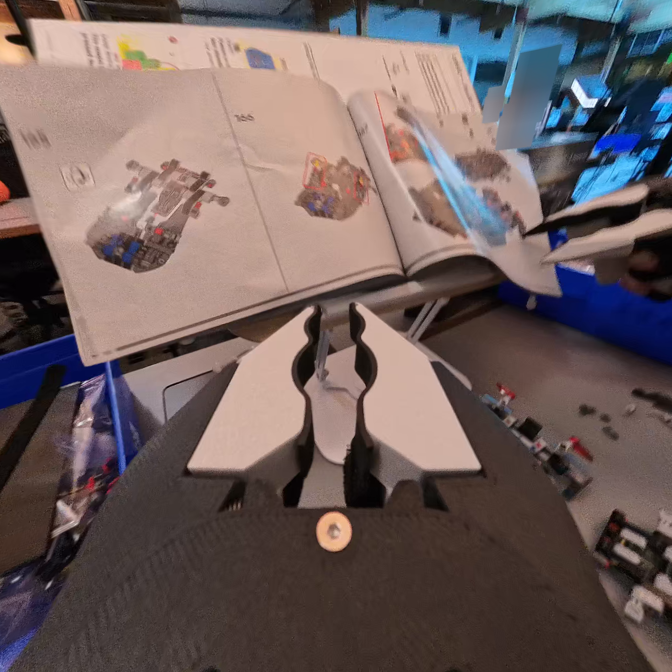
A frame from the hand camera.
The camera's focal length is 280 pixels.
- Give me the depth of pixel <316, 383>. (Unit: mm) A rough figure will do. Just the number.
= 400
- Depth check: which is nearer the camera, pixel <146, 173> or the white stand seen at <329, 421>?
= pixel <146, 173>
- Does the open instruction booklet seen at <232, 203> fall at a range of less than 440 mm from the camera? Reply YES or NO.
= YES
